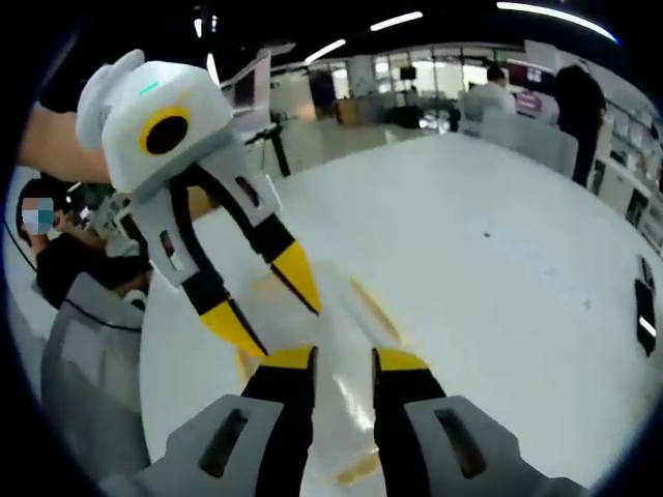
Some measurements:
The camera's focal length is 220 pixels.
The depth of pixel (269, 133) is 0.54 meters.
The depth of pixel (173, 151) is 0.08 meters.
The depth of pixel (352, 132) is 4.16 meters.
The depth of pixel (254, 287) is 0.29 meters.
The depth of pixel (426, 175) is 0.46 meters.
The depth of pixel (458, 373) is 0.16 meters.
